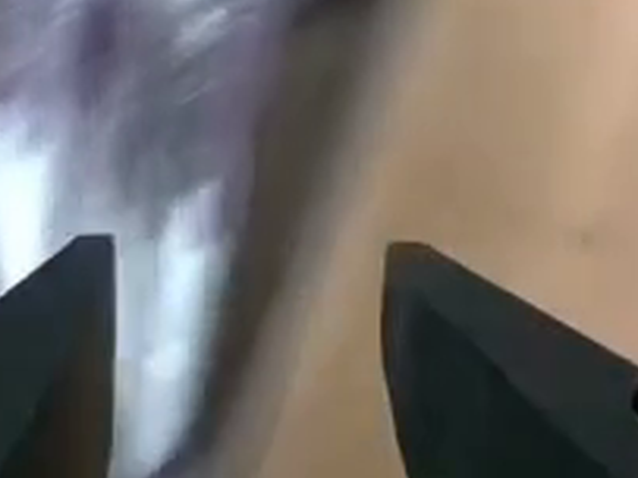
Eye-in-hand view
Q1. is the camera less than 10 centimeters away from the point at (x=539, y=171)
(Y/N)
A1. N.

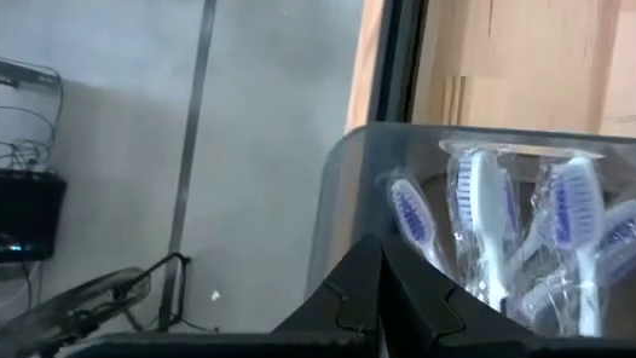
Q2. is the camera less than 100 centimeters away from the point at (x=24, y=150)
(Y/N)
A2. N.

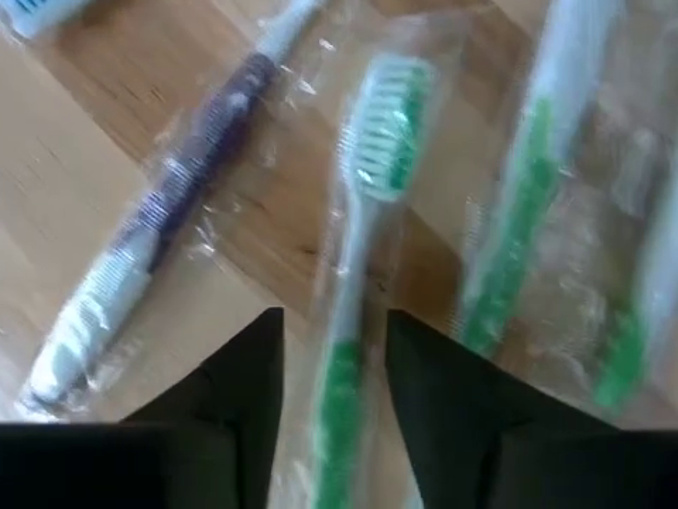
Q3. is the camera less than 20 centimeters away from the point at (x=654, y=373)
(Y/N)
A3. Y.

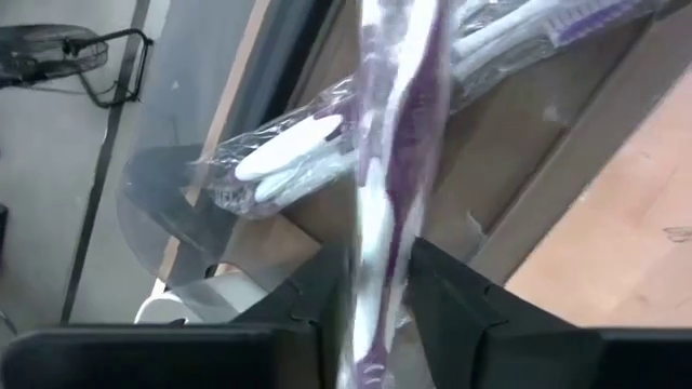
Q4. is the camera less than 30 centimeters away from the point at (x=606, y=43)
(Y/N)
A4. Y.

